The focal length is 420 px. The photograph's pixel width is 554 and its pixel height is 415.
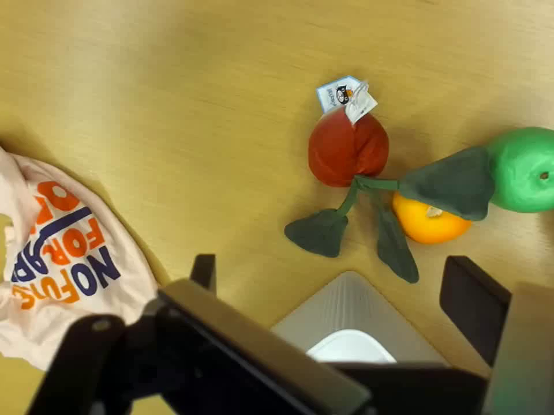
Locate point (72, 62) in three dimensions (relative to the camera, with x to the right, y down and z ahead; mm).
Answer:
(-242, -172, 488)

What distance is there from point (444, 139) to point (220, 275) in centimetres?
29.5

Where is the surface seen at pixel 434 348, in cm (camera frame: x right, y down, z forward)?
(17.9, 16.1, 49.4)

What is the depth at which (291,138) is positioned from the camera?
46.6 centimetres

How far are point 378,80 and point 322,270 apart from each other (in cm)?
21.7

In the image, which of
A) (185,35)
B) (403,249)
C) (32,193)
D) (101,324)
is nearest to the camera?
(101,324)

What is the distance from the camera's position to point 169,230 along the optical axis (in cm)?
51.6

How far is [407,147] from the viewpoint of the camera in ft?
1.471

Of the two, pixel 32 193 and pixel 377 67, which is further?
pixel 32 193

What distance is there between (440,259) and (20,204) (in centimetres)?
49.3

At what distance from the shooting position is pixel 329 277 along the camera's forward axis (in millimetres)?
497

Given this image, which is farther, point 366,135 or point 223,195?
point 223,195

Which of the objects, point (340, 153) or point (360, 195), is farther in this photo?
point (360, 195)

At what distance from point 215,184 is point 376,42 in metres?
0.228

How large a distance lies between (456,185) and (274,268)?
0.729 feet

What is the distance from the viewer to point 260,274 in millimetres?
509

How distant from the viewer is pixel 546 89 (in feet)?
1.364

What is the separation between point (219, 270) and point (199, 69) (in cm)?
23.6

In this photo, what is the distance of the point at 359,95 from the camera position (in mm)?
385

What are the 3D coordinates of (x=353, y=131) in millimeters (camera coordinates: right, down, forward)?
(68, -68, 387)

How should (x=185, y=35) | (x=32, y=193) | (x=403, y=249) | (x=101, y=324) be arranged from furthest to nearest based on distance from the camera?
(x=32, y=193) → (x=185, y=35) → (x=403, y=249) → (x=101, y=324)

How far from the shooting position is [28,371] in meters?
0.616

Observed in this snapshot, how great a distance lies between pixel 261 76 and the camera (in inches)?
17.96
